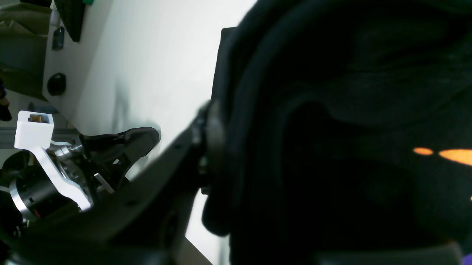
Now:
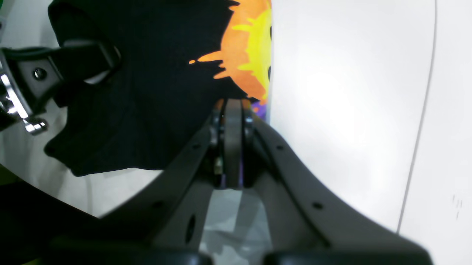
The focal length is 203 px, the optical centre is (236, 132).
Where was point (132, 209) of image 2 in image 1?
on the gripper
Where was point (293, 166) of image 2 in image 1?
on the gripper
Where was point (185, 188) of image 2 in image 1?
on the gripper
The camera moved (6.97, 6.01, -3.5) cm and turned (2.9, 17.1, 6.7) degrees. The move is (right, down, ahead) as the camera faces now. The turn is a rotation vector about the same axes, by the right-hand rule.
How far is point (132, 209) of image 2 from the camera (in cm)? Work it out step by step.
Match in image 1: it moves with the camera, so can't triangulate
Estimated depth ≈ 5.5 cm
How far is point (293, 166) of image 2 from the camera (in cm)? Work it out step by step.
Match in image 1: it moves with the camera, so can't triangulate
Estimated depth ≈ 7.3 cm
